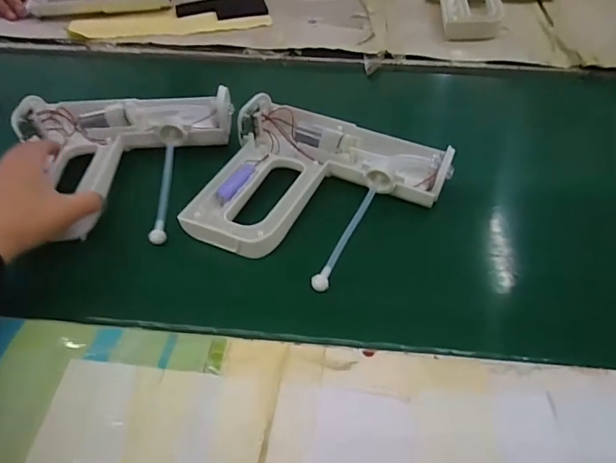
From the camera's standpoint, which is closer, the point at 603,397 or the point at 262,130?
the point at 603,397

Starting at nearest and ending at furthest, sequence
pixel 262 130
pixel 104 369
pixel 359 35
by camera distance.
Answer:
pixel 104 369
pixel 262 130
pixel 359 35

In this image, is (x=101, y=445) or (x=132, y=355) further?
(x=132, y=355)

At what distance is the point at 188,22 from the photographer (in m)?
0.689

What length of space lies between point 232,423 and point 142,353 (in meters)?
0.085

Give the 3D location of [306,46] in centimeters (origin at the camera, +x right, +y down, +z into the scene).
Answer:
(-0.1, -25.0, 59.1)

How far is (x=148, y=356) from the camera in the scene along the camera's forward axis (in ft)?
1.038

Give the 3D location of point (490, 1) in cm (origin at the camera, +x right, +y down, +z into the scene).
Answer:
(27.0, -34.0, 64.9)

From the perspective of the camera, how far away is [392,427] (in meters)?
0.286

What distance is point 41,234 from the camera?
34.4cm

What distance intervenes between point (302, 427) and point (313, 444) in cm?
1.3

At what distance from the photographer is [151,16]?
68.8 centimetres

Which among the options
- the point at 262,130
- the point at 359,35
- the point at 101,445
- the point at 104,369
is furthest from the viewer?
the point at 359,35

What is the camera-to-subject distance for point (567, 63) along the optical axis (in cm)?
56.3

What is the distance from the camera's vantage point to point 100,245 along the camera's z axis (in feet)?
1.522

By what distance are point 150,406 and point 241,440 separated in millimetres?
65

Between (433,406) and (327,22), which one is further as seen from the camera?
(327,22)

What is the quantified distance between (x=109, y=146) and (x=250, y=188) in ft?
0.498

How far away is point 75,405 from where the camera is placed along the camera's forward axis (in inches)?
11.44

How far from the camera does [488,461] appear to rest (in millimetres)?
268

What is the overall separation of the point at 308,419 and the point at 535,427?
14.4cm

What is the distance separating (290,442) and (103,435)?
11.9 cm

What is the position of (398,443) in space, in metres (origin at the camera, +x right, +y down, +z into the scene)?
(0.058, 0.135, 0.281)
